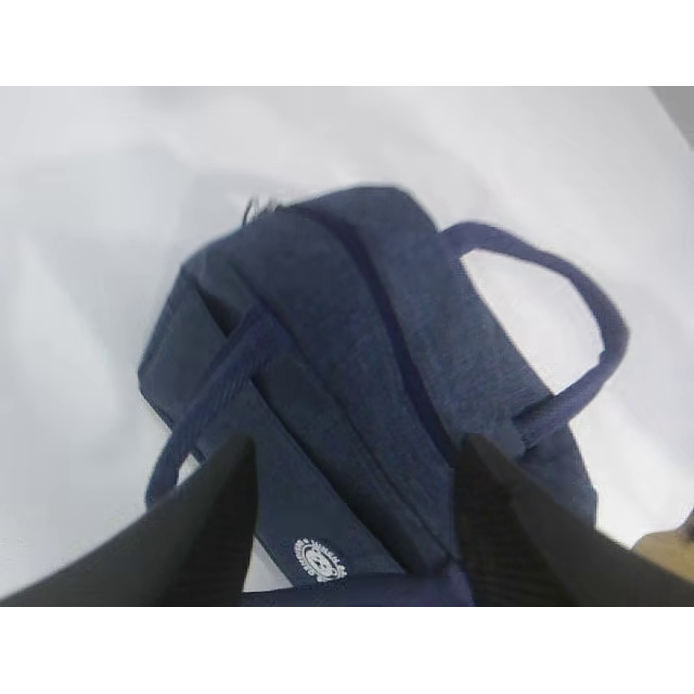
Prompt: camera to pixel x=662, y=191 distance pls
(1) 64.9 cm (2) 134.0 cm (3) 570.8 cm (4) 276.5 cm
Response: 1

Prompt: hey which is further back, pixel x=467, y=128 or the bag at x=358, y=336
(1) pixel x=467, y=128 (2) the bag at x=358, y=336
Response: 1

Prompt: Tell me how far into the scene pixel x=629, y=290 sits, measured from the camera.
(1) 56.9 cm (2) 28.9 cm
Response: 1

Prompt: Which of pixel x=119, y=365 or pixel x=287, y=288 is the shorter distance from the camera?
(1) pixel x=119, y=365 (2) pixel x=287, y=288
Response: 2

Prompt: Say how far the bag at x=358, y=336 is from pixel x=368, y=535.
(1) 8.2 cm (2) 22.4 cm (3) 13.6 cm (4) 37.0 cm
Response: 1

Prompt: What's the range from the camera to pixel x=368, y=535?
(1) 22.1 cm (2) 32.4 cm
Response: 1

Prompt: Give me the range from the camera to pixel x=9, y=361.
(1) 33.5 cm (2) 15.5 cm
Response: 1

